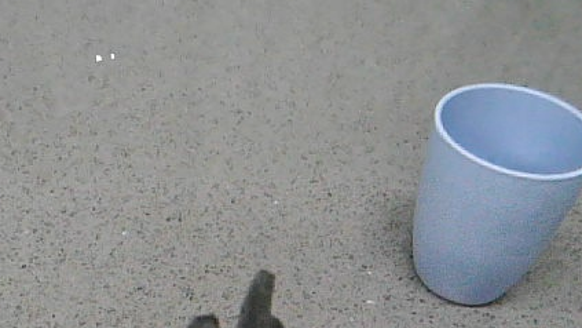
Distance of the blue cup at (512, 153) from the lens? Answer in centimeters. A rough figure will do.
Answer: 37
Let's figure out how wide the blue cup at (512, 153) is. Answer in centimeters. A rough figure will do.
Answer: 7
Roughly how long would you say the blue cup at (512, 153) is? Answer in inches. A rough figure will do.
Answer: 5
